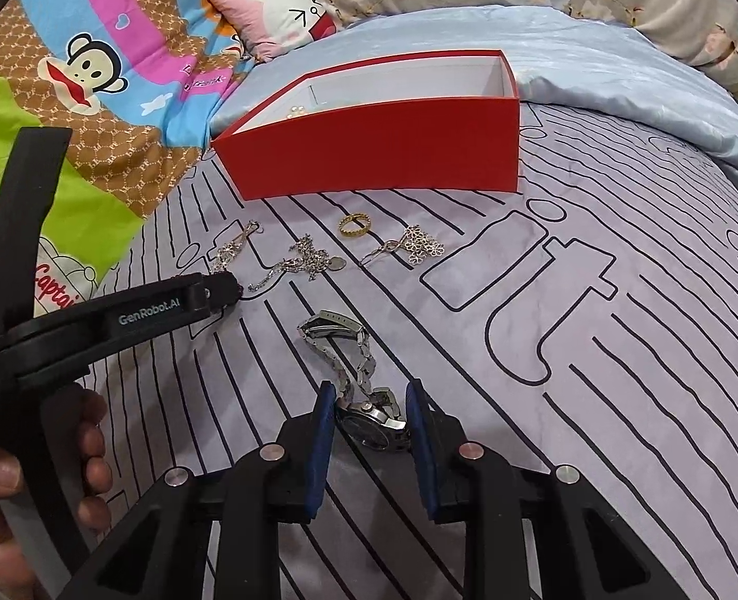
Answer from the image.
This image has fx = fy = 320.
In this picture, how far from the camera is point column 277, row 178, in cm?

23.6cm

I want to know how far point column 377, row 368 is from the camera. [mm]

143mm

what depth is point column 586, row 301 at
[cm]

13.2cm

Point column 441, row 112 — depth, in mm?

157mm

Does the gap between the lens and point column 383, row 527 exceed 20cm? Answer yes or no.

no

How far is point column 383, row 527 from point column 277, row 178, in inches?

9.5in

